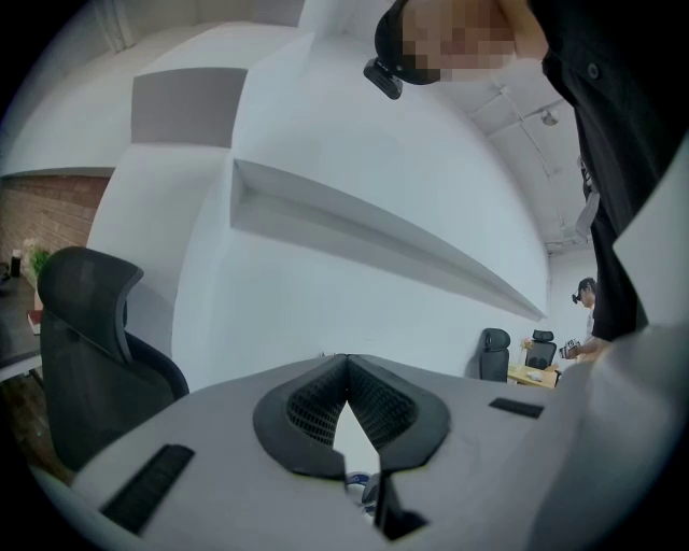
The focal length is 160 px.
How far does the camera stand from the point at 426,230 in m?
0.544

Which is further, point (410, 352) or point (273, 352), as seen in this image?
point (410, 352)

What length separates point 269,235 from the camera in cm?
51.0

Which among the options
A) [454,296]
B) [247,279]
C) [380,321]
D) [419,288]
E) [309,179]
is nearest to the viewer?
[309,179]

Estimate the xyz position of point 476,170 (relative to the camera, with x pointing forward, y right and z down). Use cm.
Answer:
(79.7, 87.0, -68.7)

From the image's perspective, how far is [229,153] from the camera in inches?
12.16

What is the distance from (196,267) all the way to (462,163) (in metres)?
1.297

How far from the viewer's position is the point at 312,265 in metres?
0.558

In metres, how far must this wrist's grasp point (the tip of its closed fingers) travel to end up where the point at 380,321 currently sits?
0.567

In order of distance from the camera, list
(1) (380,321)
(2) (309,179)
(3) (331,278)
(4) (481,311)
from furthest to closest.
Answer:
1. (4) (481,311)
2. (1) (380,321)
3. (3) (331,278)
4. (2) (309,179)

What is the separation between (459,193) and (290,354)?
1023mm

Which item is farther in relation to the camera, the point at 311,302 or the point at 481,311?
the point at 481,311

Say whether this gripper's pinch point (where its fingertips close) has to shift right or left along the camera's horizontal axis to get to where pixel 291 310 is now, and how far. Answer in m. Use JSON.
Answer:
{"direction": "left", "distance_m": 0.190}

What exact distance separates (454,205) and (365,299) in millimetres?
593

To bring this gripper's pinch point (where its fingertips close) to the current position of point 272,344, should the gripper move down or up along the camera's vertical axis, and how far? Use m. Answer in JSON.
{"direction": "down", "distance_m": 0.187}

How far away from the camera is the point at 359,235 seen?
62.6 centimetres

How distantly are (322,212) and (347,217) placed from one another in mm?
95

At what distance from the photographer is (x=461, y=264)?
2.555 feet

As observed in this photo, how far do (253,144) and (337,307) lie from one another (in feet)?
1.900

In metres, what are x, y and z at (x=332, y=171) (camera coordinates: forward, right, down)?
(0.421, -0.038, -0.293)

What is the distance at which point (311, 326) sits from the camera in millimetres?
544

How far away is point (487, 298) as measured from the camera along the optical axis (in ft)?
3.265

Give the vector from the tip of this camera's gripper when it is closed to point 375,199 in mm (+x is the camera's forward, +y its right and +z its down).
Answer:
(358, 83, -280)

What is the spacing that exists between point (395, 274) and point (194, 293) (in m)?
0.698

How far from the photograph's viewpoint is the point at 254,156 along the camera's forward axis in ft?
1.133

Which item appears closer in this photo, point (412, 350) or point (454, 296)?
point (412, 350)

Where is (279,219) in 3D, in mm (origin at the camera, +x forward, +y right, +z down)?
(523, -228, -189)
